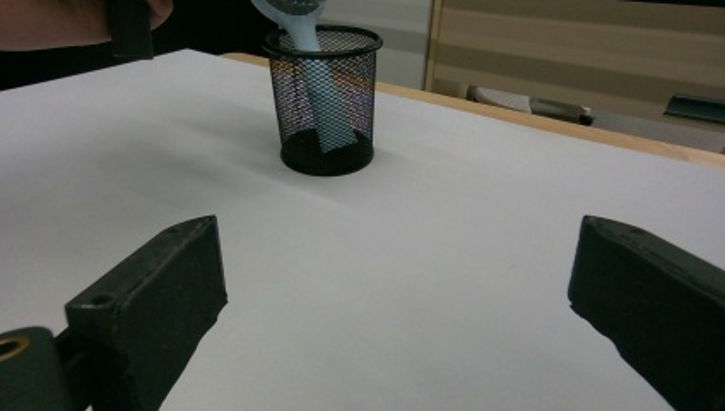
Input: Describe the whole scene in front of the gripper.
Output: A black mesh holder stands on a white tabletop with a light blue-grey utensil-like object inside it. Two dark gripper jaws reach in from the left and right edges, and part of a hand is visible at the upper left. Beyond the table's wooden edge there are beige and grey surfaces in the background.
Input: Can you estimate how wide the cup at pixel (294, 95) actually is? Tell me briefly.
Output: 7.6 centimeters wide.
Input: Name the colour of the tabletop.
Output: White or light grey.
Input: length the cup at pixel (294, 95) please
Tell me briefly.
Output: Roughly 12.5 centimeters.
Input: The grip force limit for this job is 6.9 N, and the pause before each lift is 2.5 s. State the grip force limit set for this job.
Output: The grip force limit is 6.9 N.
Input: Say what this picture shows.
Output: The picture shows an open robot gripper facing a mesh container with a long object in it on a table.
